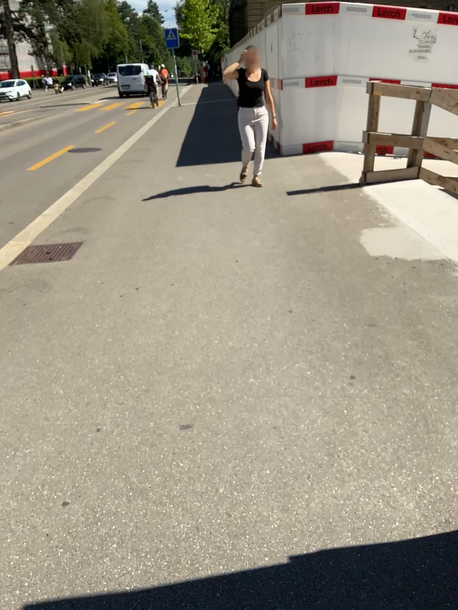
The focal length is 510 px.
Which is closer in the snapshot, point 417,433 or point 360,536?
point 360,536

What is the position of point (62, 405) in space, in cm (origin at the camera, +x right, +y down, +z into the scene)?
(-80, 48, 241)

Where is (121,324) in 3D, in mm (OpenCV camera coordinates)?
(-668, 129, 3143)

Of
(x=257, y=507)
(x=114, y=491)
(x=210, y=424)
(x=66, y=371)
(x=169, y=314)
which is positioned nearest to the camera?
(x=257, y=507)

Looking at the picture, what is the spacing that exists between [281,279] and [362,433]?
1.70 m

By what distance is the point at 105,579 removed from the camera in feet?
5.05

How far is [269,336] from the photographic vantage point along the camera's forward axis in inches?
113

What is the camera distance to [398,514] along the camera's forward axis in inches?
66.9

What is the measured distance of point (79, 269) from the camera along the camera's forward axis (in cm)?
410

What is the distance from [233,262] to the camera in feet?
13.0

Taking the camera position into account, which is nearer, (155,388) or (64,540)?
(64,540)

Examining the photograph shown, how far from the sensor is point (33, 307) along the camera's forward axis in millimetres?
3500

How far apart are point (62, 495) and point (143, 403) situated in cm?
59

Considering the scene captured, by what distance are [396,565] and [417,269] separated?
241cm

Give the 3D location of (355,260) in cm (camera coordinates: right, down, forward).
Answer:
(94, -33, 382)

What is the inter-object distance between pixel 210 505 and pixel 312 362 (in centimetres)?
102

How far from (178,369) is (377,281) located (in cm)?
157

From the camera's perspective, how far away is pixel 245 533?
5.49 ft

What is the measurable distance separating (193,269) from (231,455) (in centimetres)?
209

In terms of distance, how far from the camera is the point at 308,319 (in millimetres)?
3014

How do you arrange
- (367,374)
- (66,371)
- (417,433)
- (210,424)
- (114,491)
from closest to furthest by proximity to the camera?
(114,491) → (417,433) → (210,424) → (367,374) → (66,371)

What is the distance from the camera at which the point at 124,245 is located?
4555mm
